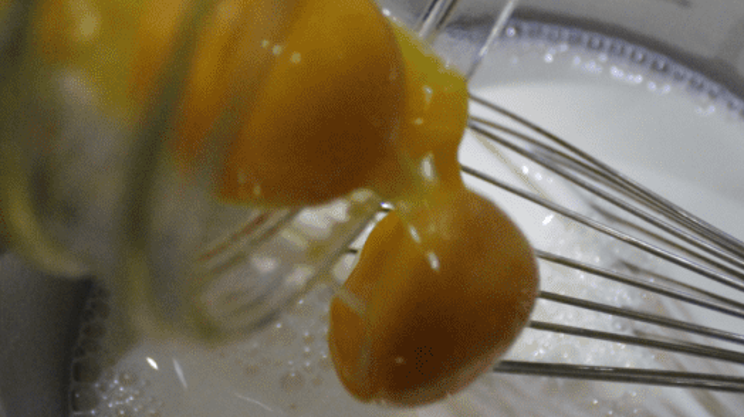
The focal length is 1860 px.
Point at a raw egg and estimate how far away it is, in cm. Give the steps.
Position in the image: (430, 301)
Opposite edges: (352, 392), (506, 217)
Apparent span = √((506 - 352)² + (392 - 217)²) = 233 px
Real span ≈ 4.0 cm
Depth = focal length × real span / apparent span = 1860 × 4.0 / 233 = 31.9 cm
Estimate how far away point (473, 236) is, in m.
0.319
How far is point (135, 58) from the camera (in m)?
0.264
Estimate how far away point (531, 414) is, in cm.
37.5
